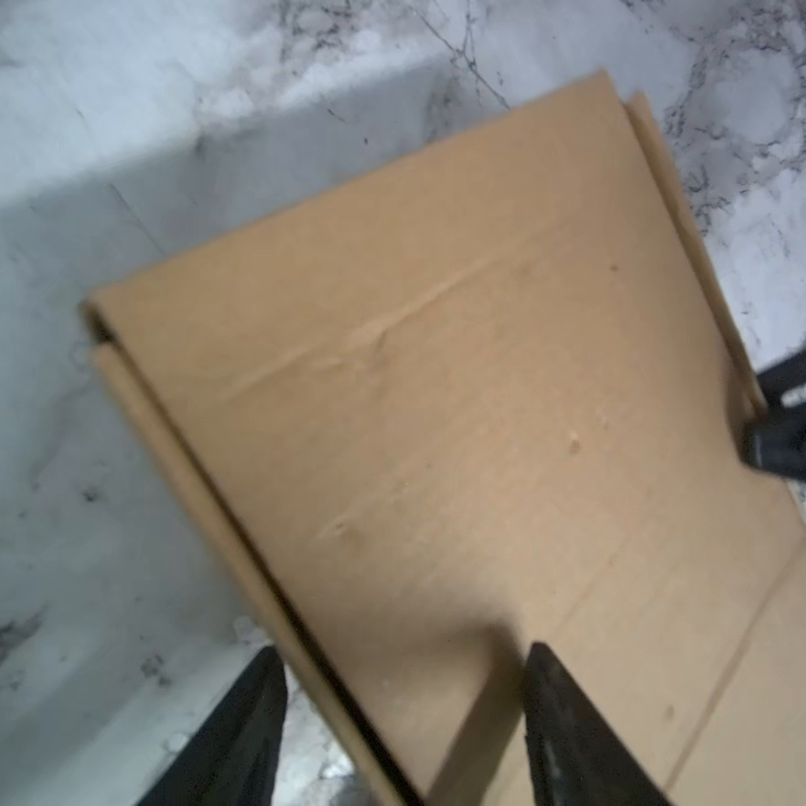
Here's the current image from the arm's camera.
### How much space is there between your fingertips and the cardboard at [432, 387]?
5.5 centimeters

